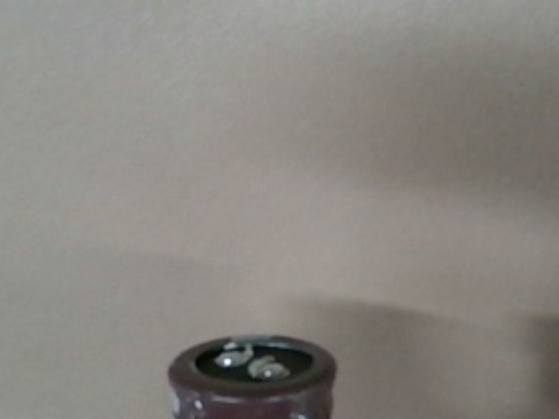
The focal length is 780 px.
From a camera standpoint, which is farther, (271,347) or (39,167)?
(39,167)

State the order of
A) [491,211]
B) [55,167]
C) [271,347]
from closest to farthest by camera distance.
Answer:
[271,347]
[491,211]
[55,167]

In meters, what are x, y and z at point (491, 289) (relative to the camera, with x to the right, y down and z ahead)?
(0.049, 0.019, 0.176)

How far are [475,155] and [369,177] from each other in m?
0.024

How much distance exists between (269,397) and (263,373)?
1.2cm

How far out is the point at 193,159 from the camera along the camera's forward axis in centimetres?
18.6

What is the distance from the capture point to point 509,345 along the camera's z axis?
0.177m

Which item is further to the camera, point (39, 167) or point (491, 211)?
point (39, 167)

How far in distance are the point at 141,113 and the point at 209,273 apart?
42mm

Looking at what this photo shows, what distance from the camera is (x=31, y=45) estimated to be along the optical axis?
0.622 feet

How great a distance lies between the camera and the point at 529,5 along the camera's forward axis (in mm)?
160

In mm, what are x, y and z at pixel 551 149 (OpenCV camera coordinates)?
(58, -13, 165)

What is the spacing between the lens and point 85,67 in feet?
0.616

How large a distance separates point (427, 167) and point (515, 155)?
1.9cm

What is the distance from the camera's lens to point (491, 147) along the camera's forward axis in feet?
0.552

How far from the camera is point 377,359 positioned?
0.187m

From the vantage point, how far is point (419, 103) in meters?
0.170

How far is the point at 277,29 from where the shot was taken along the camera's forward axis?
17.4cm

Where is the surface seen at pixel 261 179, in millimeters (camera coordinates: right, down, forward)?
(-4, -7, 183)

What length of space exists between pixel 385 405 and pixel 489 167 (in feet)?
0.210

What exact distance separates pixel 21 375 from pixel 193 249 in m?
0.066

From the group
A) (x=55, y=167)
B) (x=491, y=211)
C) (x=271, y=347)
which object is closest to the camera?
(x=271, y=347)

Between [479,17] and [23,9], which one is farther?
[23,9]
